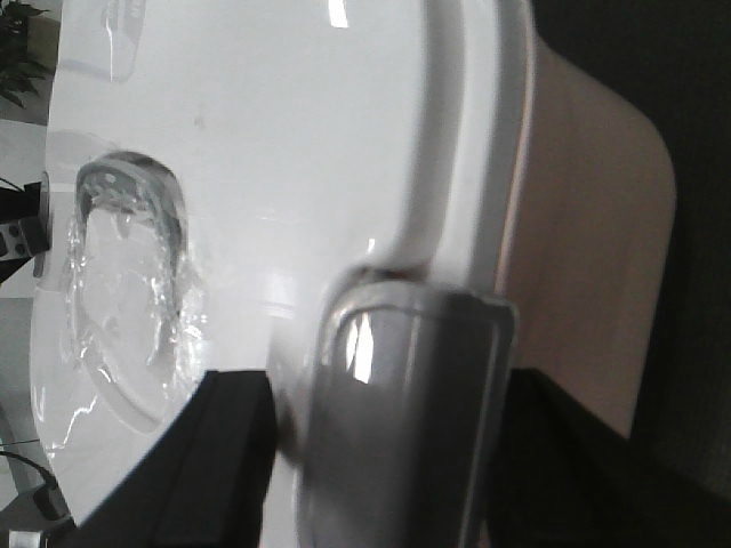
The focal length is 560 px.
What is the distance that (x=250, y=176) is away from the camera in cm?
16.2

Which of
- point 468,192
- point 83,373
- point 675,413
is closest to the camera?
point 468,192

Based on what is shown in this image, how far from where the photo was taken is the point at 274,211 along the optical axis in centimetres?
15.1

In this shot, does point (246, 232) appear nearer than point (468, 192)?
No

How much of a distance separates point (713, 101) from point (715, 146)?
1.6cm

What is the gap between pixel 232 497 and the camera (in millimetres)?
72

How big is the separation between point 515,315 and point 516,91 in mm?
45

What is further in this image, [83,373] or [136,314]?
[83,373]

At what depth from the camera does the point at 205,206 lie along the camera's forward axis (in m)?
0.185

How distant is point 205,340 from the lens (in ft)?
0.594

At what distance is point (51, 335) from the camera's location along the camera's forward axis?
1.135 feet

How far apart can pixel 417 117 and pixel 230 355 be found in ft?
0.309

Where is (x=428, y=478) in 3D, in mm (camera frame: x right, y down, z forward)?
(10, 35, 88)

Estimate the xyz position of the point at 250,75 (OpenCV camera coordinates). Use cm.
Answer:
(-3.3, -5.2, 16.4)

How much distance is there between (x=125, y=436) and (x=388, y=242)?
0.150 m

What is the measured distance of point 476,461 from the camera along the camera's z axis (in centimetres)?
8.7

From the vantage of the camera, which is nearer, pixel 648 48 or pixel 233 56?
pixel 233 56

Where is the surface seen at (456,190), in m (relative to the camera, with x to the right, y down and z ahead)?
(0.018, -0.012, 0.110)

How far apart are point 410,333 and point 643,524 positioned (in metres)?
0.038

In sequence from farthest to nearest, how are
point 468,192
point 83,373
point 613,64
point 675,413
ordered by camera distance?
point 83,373, point 613,64, point 675,413, point 468,192

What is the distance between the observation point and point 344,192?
12.7 cm

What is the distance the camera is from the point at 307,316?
0.134m
